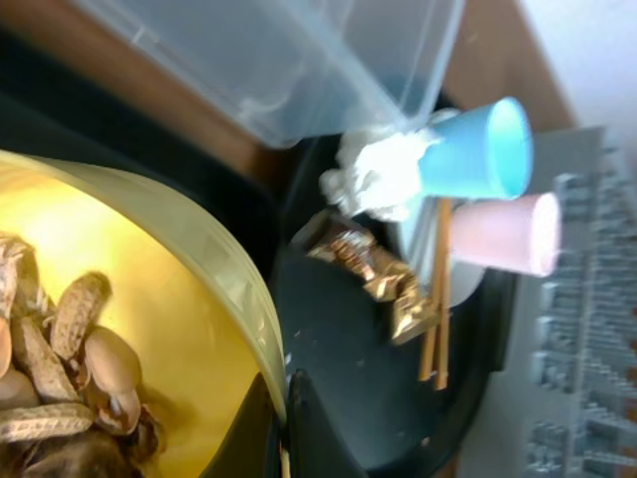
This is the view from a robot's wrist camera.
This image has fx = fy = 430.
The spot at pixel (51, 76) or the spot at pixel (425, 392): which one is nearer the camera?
the spot at pixel (51, 76)
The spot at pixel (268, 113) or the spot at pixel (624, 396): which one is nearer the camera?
the spot at pixel (268, 113)
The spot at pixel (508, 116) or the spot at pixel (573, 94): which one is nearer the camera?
the spot at pixel (508, 116)
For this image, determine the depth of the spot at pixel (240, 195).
approx. 26.8 centimetres
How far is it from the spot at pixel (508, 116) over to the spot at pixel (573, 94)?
approx. 50.6 centimetres
